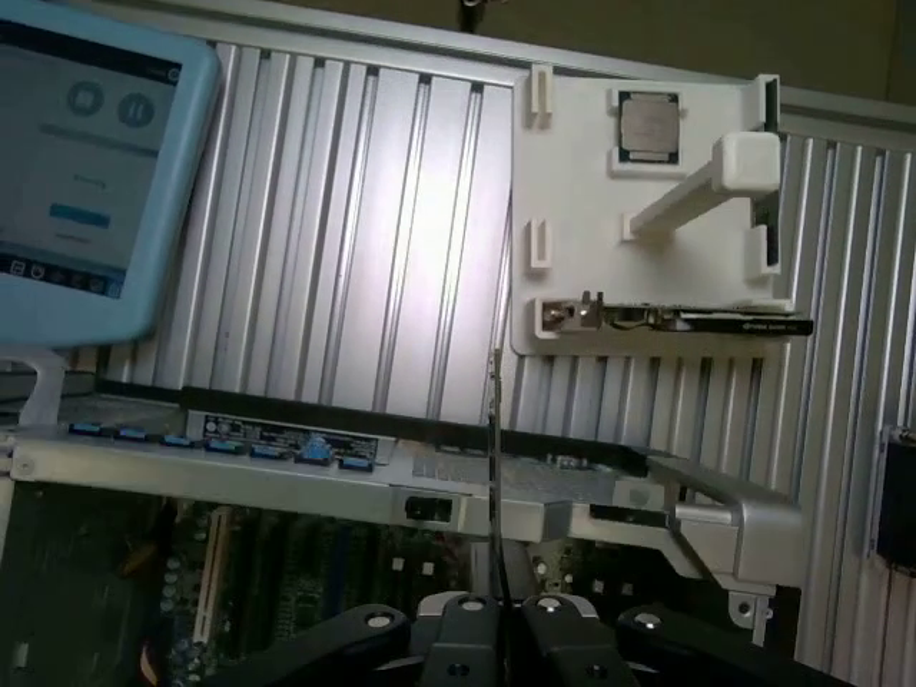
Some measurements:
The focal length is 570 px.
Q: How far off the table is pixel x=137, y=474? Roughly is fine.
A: about 17cm
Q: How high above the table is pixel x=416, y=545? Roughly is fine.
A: about 2cm
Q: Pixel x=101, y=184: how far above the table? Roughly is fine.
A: about 3cm
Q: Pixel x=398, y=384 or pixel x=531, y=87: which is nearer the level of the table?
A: pixel x=398, y=384
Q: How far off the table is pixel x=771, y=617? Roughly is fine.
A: about 17cm
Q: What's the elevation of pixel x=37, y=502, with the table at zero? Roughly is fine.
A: about 15cm
